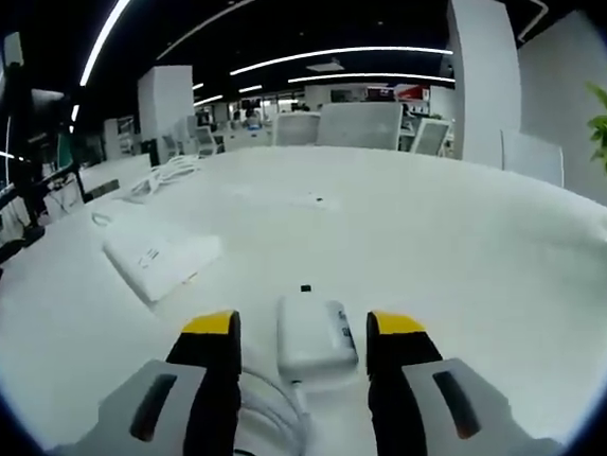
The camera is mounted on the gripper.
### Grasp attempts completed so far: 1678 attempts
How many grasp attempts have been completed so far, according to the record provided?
A total of 1678 grasp attempts have been completed so far.

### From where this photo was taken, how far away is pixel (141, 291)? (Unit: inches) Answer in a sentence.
The z-distance from the camera to pixel (141, 291) is 6.3 inches.

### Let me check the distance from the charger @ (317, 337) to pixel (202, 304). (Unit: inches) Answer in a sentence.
The 3D distance between the charger @ (317, 337) and pixel (202, 304) comes to 4.2 inches.

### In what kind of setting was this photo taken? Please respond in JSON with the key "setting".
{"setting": "office"}

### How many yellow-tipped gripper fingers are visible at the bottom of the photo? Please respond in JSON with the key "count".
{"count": 2}

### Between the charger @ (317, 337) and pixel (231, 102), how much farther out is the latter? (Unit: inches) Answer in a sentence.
Depth-wise, pixel (231, 102) exceeds the charger @ (317, 337) by 169.2 inches.

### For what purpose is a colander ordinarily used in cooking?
A colander is ordinarily used to drain liquid from foods such as pasta or washed vegetables.

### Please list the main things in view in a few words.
White adapter-like block, cables, flat white item, chairs, plant

